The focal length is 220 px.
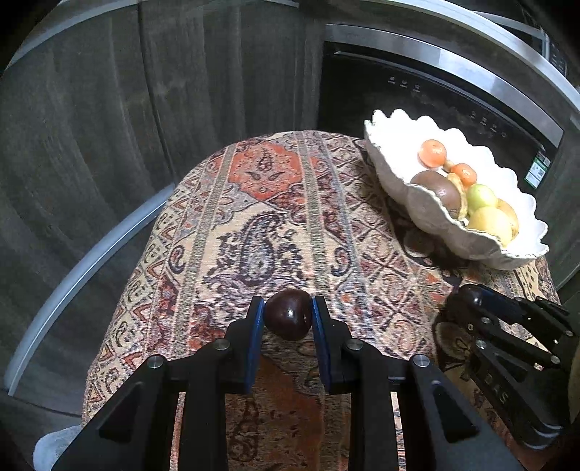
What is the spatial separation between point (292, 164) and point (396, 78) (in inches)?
13.49

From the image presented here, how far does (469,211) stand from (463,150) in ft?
0.50

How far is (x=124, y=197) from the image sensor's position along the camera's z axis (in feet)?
0.86

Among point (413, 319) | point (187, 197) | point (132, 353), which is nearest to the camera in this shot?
point (132, 353)

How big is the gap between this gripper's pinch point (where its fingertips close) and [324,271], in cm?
5.6

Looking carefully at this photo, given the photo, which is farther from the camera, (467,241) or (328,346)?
(467,241)

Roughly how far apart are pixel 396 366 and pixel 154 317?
0.532ft

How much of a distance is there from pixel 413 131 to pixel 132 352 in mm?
437

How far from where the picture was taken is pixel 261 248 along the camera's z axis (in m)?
0.19

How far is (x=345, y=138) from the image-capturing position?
0.34m

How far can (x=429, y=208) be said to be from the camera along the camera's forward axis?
14.8 cm

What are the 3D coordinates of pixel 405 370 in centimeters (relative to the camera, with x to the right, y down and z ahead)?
(4.3, 4.5, 6.3)

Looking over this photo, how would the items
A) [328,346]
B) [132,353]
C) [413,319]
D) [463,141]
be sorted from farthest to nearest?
[463,141] > [413,319] > [132,353] > [328,346]

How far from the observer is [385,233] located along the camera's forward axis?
8.13 inches

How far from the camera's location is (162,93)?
0.728ft

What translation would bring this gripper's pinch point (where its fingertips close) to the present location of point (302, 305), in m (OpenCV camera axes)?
(0.008, -0.005, -0.023)

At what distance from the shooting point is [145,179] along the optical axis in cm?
28.1

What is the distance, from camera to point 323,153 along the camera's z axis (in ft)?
0.98

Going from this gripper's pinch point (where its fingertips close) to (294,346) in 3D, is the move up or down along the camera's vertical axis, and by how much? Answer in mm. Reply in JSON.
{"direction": "down", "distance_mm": 32}

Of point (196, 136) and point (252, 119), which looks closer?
point (196, 136)

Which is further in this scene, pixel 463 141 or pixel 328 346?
pixel 463 141

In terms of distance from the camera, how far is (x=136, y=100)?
0.642 ft

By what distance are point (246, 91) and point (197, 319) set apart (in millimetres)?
401

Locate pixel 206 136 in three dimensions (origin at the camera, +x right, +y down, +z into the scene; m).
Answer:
(-0.141, -0.192, 0.339)

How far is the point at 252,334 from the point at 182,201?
0.645ft

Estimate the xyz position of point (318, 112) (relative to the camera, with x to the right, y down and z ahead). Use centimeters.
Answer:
(8.1, -35.3, 50.7)

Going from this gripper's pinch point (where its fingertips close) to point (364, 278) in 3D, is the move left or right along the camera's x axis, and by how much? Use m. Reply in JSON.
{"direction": "right", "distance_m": 0.063}
